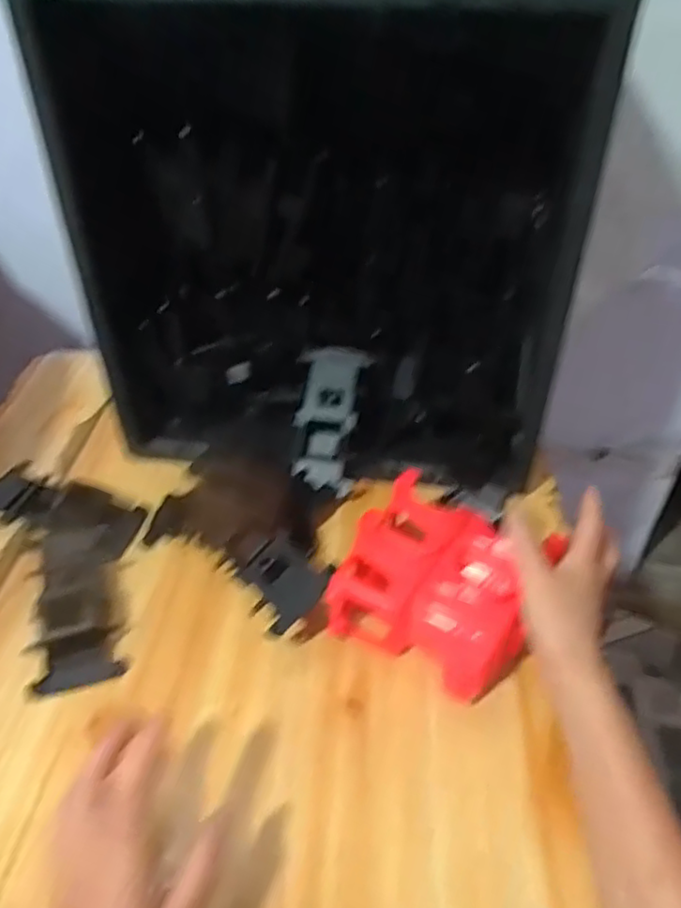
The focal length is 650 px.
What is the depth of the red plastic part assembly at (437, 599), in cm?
52.6
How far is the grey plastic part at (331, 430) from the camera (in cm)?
65.7
